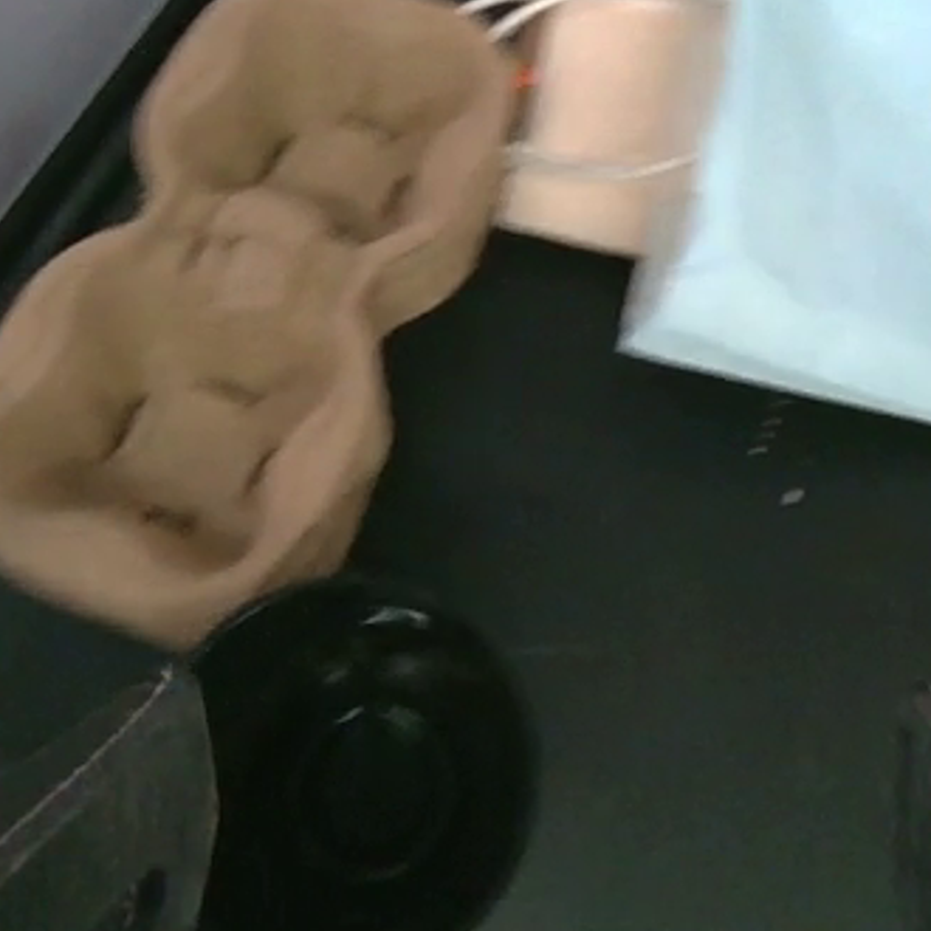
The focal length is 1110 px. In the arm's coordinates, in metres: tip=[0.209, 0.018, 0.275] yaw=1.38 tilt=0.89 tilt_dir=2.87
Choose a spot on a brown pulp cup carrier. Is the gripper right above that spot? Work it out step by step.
Brown pulp cup carrier: at (221, 303)
Spot straight below the gripper: (480, 833)
Gap right in the picture ≈ -0.080 m
Gap up in the picture ≈ 0.140 m
Picture right, in the arm's axes = (cos(yaw), sin(yaw)) = (cos(1.38), sin(1.38)) = (0.190, 0.982)
Picture up, in the arm's axes = (-sin(yaw), cos(yaw)) = (-0.982, 0.190)
Move = gap right × picture right + gap up × picture up = -0.080 × (0.190, 0.982) + 0.140 × (-0.982, 0.190) = (-0.153, -0.052) m
Target = tip + move = (0.209, 0.018) + (-0.153, -0.052) = (0.056, -0.034) m
Distance to move = √((-0.153)² + (-0.052)²) = 0.162 m
Lined up (within 0.02 m)? 0.162 ≥ 0.02, so no
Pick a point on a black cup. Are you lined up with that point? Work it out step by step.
Black cup: at (348, 811)
Spot straight below the gripper: (480, 833)
Gap right in the picture ≈ -0.038 m
Gap up in the picture ≈ 0.008 m
Picture right, in the arm's axes = (cos(yaw), sin(yaw)) = (cos(1.38), sin(1.38)) = (0.190, 0.982)
Picture up, in the arm's axes = (-sin(yaw), cos(yaw)) = (-0.982, 0.190)
Move = gap right × picture right + gap up × picture up = -0.038 × (0.190, 0.982) + 0.008 × (-0.982, 0.190) = (-0.015, -0.036) m
Target = tip + move = (0.209, 0.018) + (-0.015, -0.036) = (0.194, -0.018) m
Distance to move = √((-0.015)² + (-0.036)²) = 0.039 m
Lined up (within 0.02 m)? 0.039 ≥ 0.02, so no
